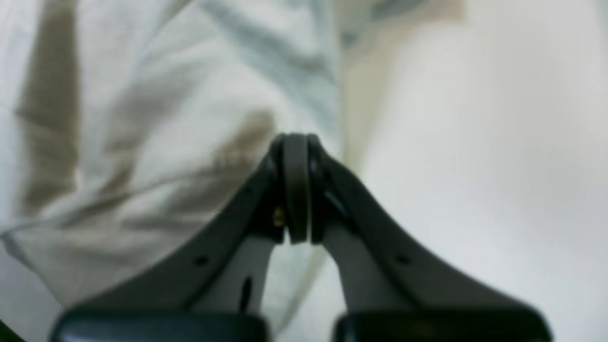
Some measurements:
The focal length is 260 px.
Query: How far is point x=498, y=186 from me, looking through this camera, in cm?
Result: roughly 14.5 centimeters
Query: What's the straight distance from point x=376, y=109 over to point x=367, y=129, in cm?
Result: roughly 1.3 centimeters
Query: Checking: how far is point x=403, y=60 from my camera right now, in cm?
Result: roughly 15.0 centimeters
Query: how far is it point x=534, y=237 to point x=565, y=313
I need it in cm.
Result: roughly 4.5 centimeters
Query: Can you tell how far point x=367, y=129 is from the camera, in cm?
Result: roughly 15.1 centimeters
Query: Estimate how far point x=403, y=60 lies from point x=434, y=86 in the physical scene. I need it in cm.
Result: roughly 2.4 centimeters
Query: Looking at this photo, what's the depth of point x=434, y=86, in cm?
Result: roughly 14.9 centimeters
